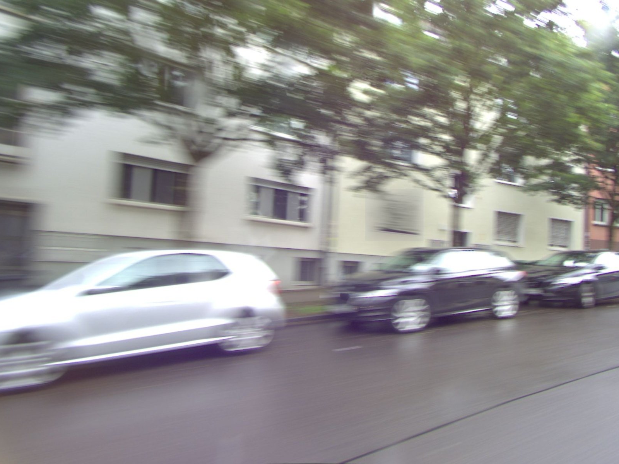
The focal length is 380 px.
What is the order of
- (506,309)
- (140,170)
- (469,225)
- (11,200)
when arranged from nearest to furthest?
(506,309), (11,200), (140,170), (469,225)

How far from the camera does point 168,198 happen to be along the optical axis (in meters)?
11.3

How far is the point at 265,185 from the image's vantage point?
13095mm

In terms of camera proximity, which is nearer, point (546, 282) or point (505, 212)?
point (546, 282)

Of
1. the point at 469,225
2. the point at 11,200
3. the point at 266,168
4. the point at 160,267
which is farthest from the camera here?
the point at 469,225

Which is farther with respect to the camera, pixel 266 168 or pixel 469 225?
pixel 469 225

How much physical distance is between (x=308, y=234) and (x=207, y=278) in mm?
8999

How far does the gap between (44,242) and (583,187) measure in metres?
20.3

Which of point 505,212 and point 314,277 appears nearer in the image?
point 314,277

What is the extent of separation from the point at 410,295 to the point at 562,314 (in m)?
3.74

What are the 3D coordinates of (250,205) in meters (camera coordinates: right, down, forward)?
(-2.04, -0.87, 13.22)

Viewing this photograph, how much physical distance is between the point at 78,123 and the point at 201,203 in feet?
12.1

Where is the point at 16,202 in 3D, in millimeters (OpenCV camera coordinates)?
(-7118, -693, 9335)

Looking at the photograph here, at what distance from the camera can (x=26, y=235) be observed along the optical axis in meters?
9.48

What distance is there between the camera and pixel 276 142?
31.9 feet

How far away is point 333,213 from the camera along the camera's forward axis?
1439cm

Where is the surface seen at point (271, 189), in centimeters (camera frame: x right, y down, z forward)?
(-135, -145, 1355)

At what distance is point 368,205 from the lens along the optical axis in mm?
14987

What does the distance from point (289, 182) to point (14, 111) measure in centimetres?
623

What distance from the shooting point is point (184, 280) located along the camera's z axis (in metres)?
4.85

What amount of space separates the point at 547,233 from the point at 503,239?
318 cm

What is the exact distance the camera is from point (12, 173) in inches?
359

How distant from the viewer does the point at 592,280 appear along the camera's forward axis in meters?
9.60
